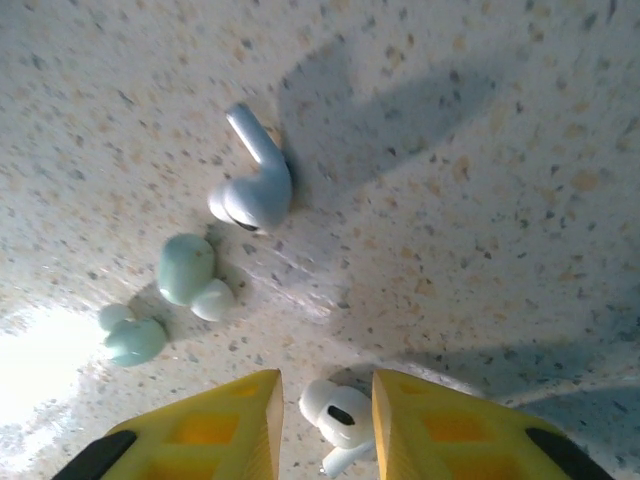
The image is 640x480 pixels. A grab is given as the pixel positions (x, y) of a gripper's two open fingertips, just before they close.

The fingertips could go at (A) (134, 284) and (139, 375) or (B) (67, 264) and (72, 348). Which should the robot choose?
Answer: A

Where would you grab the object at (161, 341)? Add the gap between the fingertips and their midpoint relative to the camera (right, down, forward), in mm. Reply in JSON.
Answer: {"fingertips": [[136, 378], [141, 284]], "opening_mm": 39, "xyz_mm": [-64, 31, 136]}

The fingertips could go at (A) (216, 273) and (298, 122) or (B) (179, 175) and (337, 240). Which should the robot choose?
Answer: B

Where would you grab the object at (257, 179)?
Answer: [[206, 25], [313, 302]]

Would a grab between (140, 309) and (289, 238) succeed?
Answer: No

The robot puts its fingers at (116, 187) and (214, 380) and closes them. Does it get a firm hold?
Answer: No

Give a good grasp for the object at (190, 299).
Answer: [[161, 204], [245, 344]]

